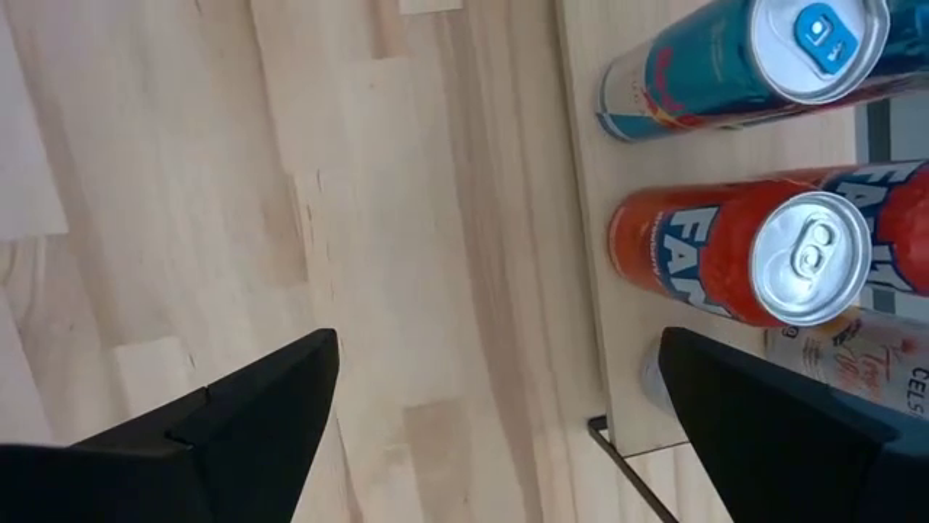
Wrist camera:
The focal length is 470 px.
1. Scanning upward from the bottom edge of the image, which of the orange can located at <749, 249> or the blue can located at <759, 57> do you hit last?
the blue can
2. With image rows numbered from the top starting at zero, is the row number of the blue can located at <759, 57> smaller than that of the orange can located at <749, 249>?
yes
3. To tow the blue can located at <759, 57> toward the nearer side edge of the picture, do you pull it left?
no
